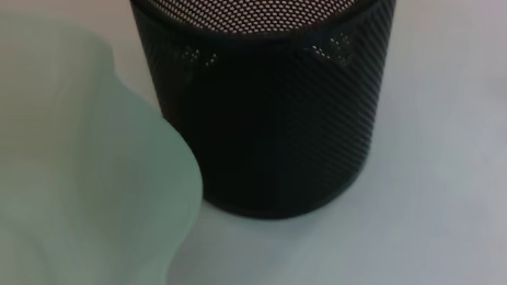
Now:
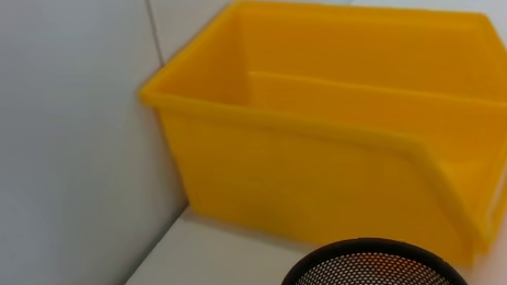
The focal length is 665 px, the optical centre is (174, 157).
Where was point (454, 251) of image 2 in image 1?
out of view
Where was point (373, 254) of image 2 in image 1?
out of view
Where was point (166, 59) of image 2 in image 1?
out of view
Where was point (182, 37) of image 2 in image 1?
out of view
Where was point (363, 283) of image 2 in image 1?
out of view
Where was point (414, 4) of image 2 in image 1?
out of view
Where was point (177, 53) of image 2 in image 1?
out of view
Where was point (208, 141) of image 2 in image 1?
out of view
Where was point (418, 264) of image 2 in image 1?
out of view
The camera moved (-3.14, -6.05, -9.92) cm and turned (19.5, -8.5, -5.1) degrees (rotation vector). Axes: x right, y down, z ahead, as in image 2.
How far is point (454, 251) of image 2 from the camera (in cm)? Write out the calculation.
In image 1: out of view, so can't triangulate
Depth by eye ≈ 38.6 cm
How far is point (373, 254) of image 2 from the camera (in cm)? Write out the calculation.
In image 1: out of view, so can't triangulate
Depth by eye ≈ 32.2 cm
